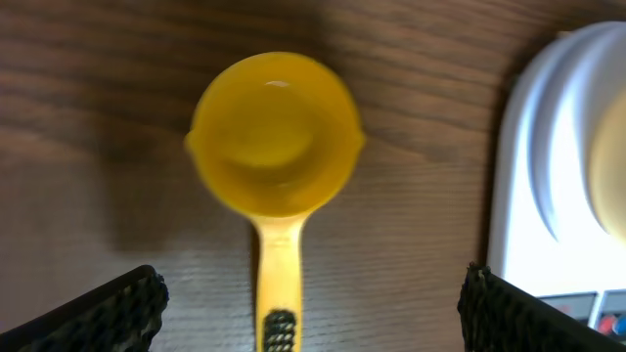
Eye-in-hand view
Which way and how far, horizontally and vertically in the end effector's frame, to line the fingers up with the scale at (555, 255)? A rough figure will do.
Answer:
14cm to the right, 5cm down
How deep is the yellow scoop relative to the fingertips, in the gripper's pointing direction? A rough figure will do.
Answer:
7cm
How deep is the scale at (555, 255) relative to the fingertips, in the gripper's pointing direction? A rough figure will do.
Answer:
7cm
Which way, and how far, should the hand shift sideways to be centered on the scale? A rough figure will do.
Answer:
14cm to the right
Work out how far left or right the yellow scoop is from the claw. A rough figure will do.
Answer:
2cm to the left
